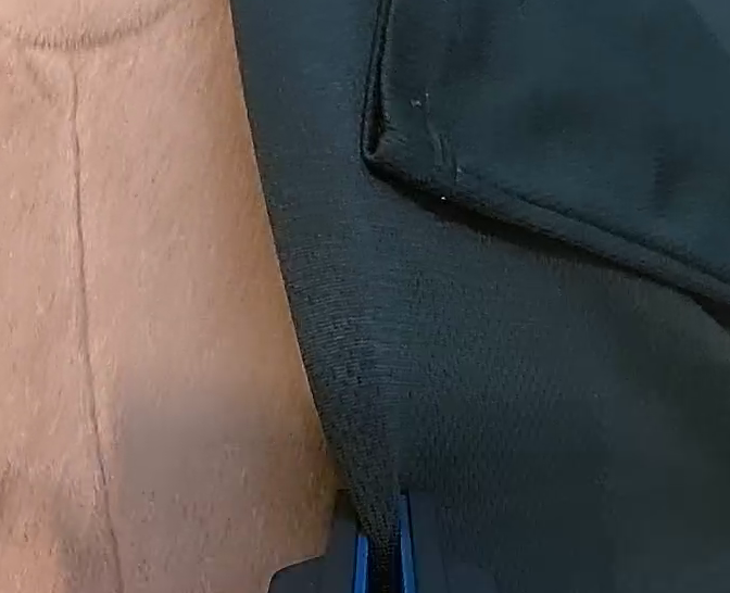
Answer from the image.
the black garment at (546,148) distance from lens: 7 inches
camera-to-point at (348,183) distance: 5 inches
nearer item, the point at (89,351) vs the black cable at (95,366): black cable not found
